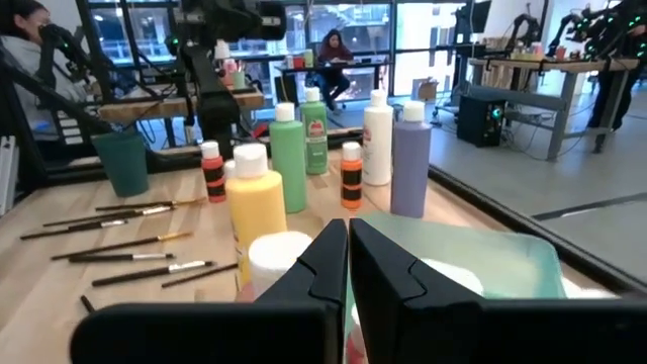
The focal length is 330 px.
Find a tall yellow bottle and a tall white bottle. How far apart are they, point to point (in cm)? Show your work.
Tall yellow bottle: at (255, 188), depth ≈ 26.8 cm
Tall white bottle: at (378, 112), depth ≈ 54.3 cm
Offset in the image plane ≈ 18.9 cm
Depth offset = 54.3 - 26.8 = 27.5 cm
Distance = √(offset in the image plane² + depth offset²) = √(18.9² + 27.5²) = 33.4 cm
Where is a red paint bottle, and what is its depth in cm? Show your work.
Position in the image: (212, 158)
Edge pixels: (210, 140), (215, 203)
Size in pixels = √((215 - 210)² + (203 - 140)²) = 63 px
True size ≈ 10.5 cm
Distance from the camera = focal length · true size / size in pixels = 330 · 10.5 / 63 = 55.0 cm
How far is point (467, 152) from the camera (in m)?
3.402
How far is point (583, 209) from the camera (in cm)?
220.3
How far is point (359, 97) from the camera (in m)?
4.401
